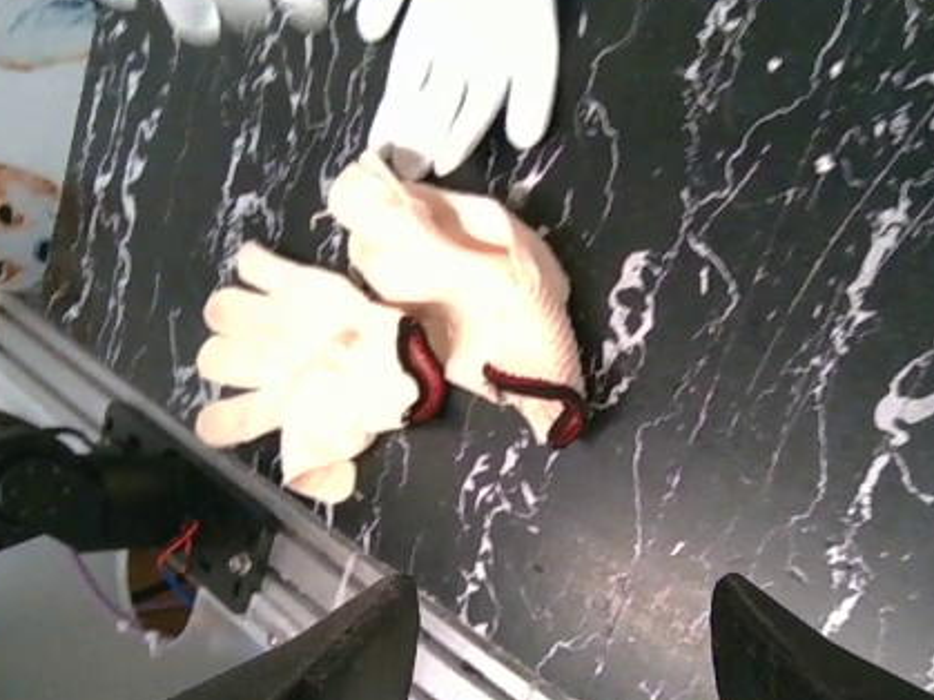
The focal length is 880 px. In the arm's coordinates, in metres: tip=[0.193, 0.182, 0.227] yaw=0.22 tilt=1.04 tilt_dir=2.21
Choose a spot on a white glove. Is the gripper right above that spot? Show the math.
White glove: pixel (475, 47)
Where the gripper would land: (903, 549)
Error right in the picture ≈ -0.197 m
Error up in the picture ≈ 0.244 m
Picture right, in the arm's axes = (cos(yaw), sin(yaw)) = (cos(0.22), sin(0.22)) = (0.976, 0.218)
Picture up, in the arm's axes = (-sin(yaw), cos(yaw)) = (-0.218, 0.976)
Move = error right × picture right + error up × picture up = -0.197 × (0.976, 0.218) + 0.244 × (-0.218, 0.976) = (-0.245, 0.195) m
Goal = tip + move = (0.193, 0.182) + (-0.245, 0.195) = (-0.052, 0.377) m
Distance to move = √((-0.245)² + 0.195²) = 0.313 m
Lined up (within 0.02 m)? 0.313 ≥ 0.02, so no
